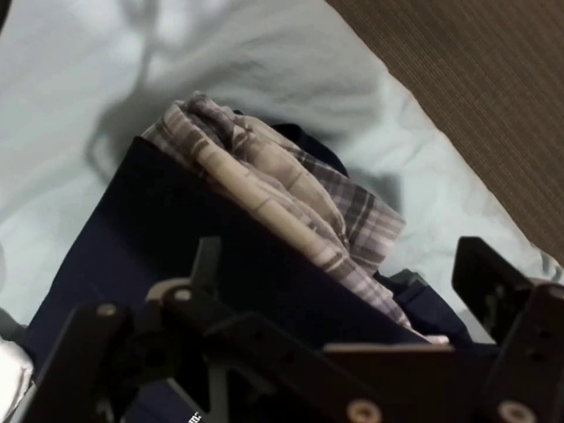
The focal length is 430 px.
Relative to the camera, is the spot at (233, 204) nearer than the spot at (446, 64)? (Y/N) -> Y
distance camera the spot at (32, 117)
I need it in centimeters. Leave out the unit. -> 33
farther from camera: the spot at (44, 224) than the spot at (83, 377)? (Y/N) -> Y
Estimate the distance from the camera to the spot at (134, 180). I need it in centimeters. Leave out the unit. -> 27
How much is the distance from the spot at (32, 117) to the spot at (83, 377), in centimeters? Leave out the unit. -> 32
Need depth of the spot at (262, 85) from the camera. I need it in centimeters. Leave out the unit. -> 35
Estimate how far the spot at (262, 85) lies from the spot at (446, 64) in the physical scene. I need it in centimeters. Leave out the unit. -> 102
Distance between the spot at (134, 180) and the spot at (233, 204) please
I need it in centimeters. Leave out the unit. -> 7
